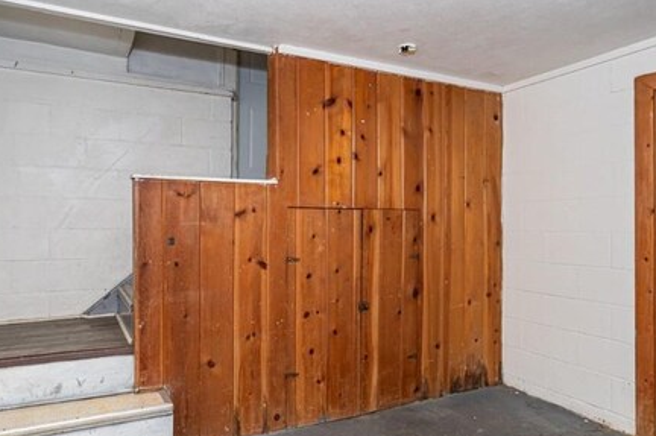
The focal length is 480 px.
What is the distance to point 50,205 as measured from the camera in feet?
11.2

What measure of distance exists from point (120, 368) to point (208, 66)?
255 centimetres

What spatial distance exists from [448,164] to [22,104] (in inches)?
121

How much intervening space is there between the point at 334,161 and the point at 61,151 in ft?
6.58

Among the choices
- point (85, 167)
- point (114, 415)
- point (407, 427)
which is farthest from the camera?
point (85, 167)

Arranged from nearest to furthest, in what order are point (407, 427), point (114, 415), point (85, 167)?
point (114, 415), point (407, 427), point (85, 167)

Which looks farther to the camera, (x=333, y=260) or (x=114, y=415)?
(x=333, y=260)

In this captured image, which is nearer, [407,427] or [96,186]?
[407,427]

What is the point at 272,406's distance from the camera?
2.90m

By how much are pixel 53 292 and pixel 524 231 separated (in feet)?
11.5

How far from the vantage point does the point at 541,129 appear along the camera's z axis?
137 inches

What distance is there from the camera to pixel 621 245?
9.61ft

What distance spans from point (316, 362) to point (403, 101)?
1871mm

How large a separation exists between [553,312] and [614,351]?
0.48 metres

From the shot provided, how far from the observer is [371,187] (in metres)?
3.22

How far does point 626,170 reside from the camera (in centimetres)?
291

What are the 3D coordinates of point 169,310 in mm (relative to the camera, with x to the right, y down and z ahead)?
(-880, 514, 2639)

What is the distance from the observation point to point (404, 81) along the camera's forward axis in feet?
11.0

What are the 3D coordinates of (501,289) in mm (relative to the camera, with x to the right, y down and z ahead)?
(1384, 569, 3772)

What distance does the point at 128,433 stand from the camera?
227cm

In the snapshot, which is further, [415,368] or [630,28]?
[415,368]

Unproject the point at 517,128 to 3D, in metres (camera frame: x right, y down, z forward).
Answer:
(1.46, -0.69, 3.68)

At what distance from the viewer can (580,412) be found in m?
3.13
